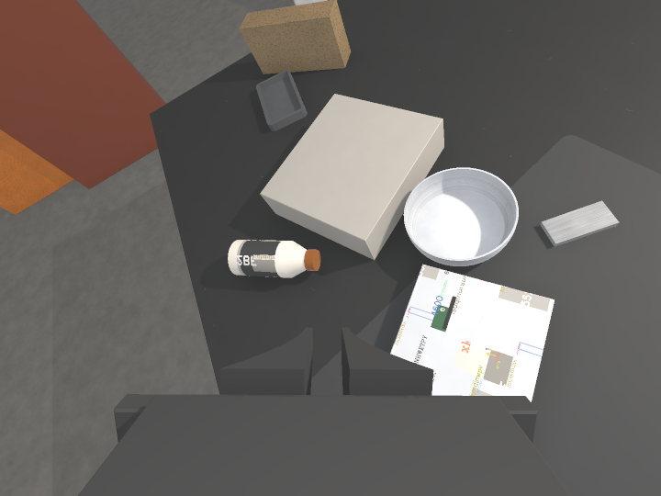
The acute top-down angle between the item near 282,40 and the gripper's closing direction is 16°.
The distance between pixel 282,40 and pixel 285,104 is 11.6 cm.
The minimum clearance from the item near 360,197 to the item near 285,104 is 8.0 cm.
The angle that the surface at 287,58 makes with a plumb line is 0°.
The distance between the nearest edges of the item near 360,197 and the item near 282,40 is 13.7 cm.
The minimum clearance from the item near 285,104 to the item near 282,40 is 1.2 cm.
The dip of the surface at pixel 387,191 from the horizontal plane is 0°.
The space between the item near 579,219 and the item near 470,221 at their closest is 3.4 cm.
